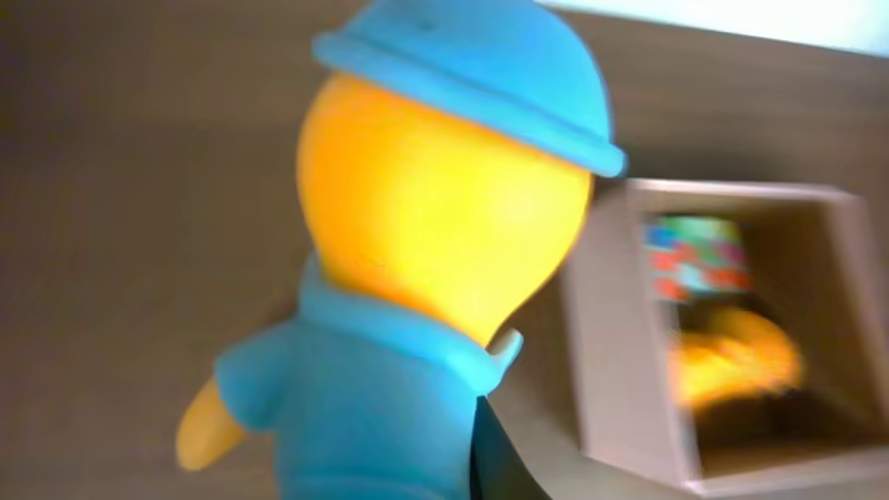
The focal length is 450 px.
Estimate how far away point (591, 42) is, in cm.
42.5
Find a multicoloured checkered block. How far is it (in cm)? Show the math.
Location: (696, 250)
Endpoints: (691, 216), (703, 293)
Size in the image = sqrt((703 - 691)^2 + (293 - 216)^2) = 78 px
Real size: about 5.8 cm
Distance from the camera = focal length * real size / size in the image = 450 * 5.8 / 78 = 33.5 cm
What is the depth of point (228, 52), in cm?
33.2
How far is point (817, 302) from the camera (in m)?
0.35
